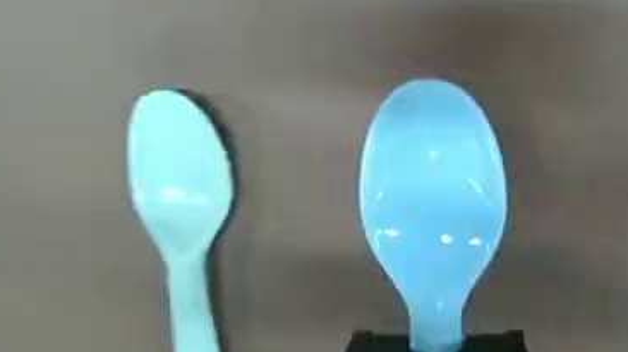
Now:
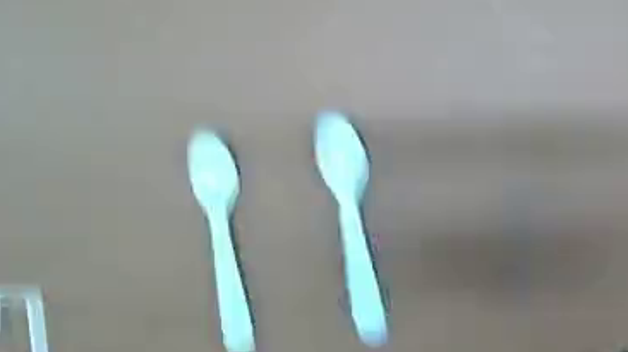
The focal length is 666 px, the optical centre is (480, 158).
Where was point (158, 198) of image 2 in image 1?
[63, 207]
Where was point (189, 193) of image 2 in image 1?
[128, 205]
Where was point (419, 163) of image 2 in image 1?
[627, 204]
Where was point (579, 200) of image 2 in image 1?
out of view
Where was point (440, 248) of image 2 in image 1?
out of view
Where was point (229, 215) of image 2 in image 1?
[208, 260]
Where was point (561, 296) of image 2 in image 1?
out of view
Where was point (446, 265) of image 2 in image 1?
out of view
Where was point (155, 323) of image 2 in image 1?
out of view
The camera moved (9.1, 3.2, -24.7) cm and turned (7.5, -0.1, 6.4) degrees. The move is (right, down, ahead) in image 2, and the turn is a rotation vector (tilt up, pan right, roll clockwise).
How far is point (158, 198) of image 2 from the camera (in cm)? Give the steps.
In image 1: (63, 207)
Lens distortion: small
Without the rotation = (63, 207) rotated by (-7.5, 0.1, -6.4) degrees = (68, 343)
Disparity in y = 343 - 198 = 145 px
Pixels from centre = 343 - 158 = 185 px
Depth = (focal length * move down - pixels from centre * move ahead) / disparity = (666 * 3.2 - 185 * (-24.7)) / 145 = (2131.2 - (-4569.5)) / 145 = 6700.7 / 145 = 46.2 cm
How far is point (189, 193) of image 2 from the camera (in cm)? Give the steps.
In image 1: (128, 205)
Lens distortion: small
Without the rotation = (128, 205) rotated by (-7.5, 0.1, -6.4) degrees = (134, 334)
Disparity in y = 334 - 193 = 141 px
Pixels from centre = 334 - 158 = 176 px
Depth = (focal length * move down - pixels from centre * move ahead) / disparity = (666 * 3.2 - 176 * (-24.7)) / 141 = (2131.2 - (-4347.2)) / 141 = 6478.4 / 141 = 45.9 cm
